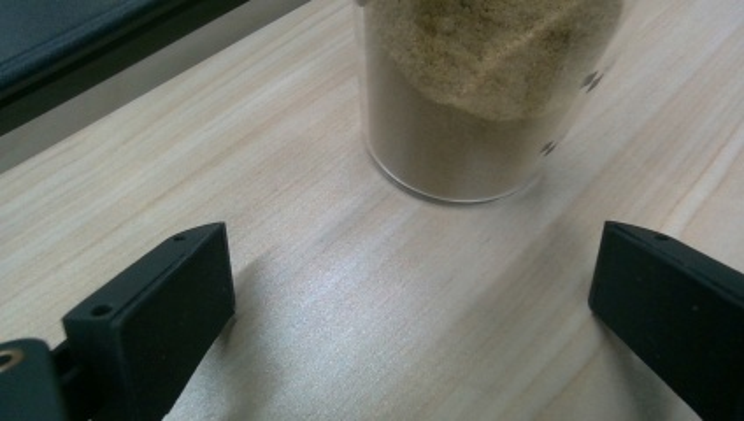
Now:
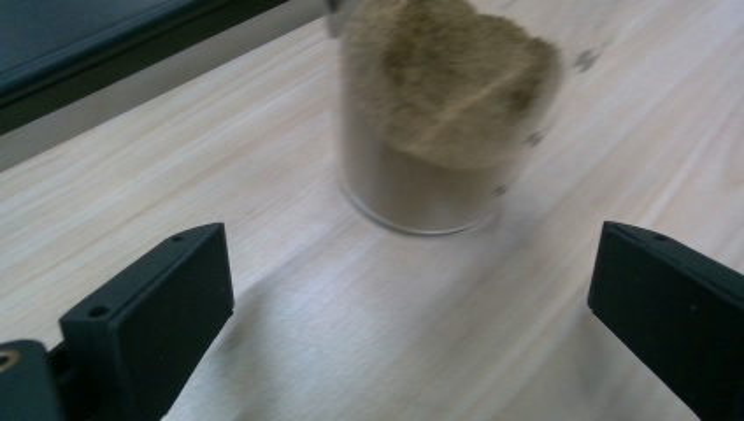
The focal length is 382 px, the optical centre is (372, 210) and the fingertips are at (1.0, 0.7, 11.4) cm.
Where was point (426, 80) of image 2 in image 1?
[461, 29]
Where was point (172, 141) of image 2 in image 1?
[192, 121]
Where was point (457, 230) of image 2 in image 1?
[499, 197]
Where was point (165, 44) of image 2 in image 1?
[179, 24]
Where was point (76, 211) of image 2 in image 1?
[98, 197]
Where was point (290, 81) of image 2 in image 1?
[310, 52]
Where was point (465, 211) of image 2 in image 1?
[509, 173]
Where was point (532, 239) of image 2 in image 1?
[581, 205]
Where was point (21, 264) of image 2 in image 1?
[47, 252]
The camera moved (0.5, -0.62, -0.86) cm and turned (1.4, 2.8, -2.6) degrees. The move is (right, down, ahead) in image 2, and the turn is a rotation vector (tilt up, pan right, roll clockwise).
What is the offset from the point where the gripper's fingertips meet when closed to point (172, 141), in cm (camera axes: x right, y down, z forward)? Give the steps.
Same point in image 1: (192, 121)
Lens distortion: small
Without the rotation = (192, 121) rotated by (-1.4, -2.8, 2.6) degrees = (174, 120)
Shift in y = 120 - 141 = -21 px
Pixels from centre = 120 - 210 = -90 px
Depth = (focal length · move down - pixels from centre · move ahead) / shift = (382 · (-0.62) - (-90) · (-0.86)) / (-21) = (-236.84 - 77.4) / (-21) = -314.24 / (-21) = 15.0 cm
Right of the camera = (x - centre x) · depth / focal length = (172 - 372) · 15.0 / 382 = -7.9 cm
Down from the camera = (y - centre y) · depth / focal length = (141 - 210) · 15.0 / 382 = -2.7 cm
From the fingertips = (right, down, depth) - fingertips = (-7.9, -2.7, 15.0) - (1.0, 0.7, 11.4) = (-8.9, -3.4, 3.6) cm
Would closing now pinch that exact spot? no
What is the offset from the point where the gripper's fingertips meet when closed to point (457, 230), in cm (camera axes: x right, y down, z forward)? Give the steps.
Same point in image 1: (499, 197)
Lens distortion: small
Without the rotation = (499, 197) rotated by (-1.4, -2.8, 2.6) degrees = (479, 212)
Shift in x = 479 - 457 = 22 px
Pixels from centre = 479 - 372 = 107 px
Depth = (focal length · move right - pixels from centre · move ahead) / shift = (382 · 0.5 - 107 · (-0.86)) / 22 = (191 - (-92.02)) / 22 = 283.02 / 22 = 12.9 cm
Right of the camera = (x - centre x) · depth / focal length = (457 - 372) · 12.9 / 382 = 2.9 cm
Down from the camera = (y - centre y) · depth / focal length = (230 - 210) · 12.9 / 382 = 0.7 cm
From the fingertips = (right, down, depth) - fingertips = (2.9, 0.7, 12.9) - (1.0, 0.7, 11.4) = (1.9, 0.0, 1.5) cm
Would closing now pinch that exact spot? maybe
